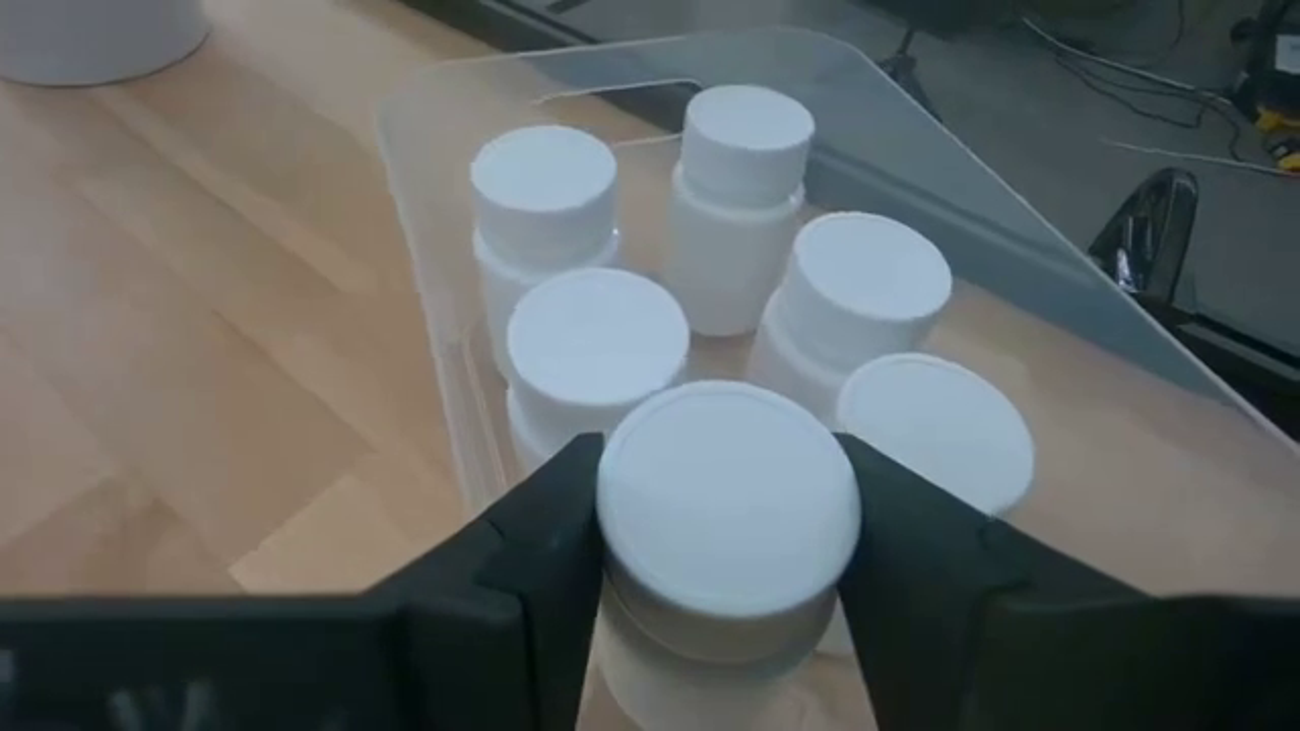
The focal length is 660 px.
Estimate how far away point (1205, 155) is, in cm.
205.0
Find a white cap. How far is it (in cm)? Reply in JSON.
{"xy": [923, 409], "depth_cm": 12.3}
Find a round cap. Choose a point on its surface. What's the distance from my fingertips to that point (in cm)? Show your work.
Where the fingertips would meet: at (712, 476), depth ~ 10.9 cm
Round cap: at (543, 171), depth ~ 15.7 cm
Forward = object depth - fingertip depth = 15.7 - 10.9 = 4.8 cm
Right of the fingertips ~ -3.6 cm
Down from the fingertips ~ -6.5 cm
Distance = sqrt(forward**2 + right**2 + down**2) = sqrt(4.8**2 + (-3.6)**2 + (-6.5)**2) = 8.8 cm
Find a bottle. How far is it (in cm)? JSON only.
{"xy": [746, 135], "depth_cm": 17.3}
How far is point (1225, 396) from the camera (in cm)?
22.7
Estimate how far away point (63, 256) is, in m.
0.227
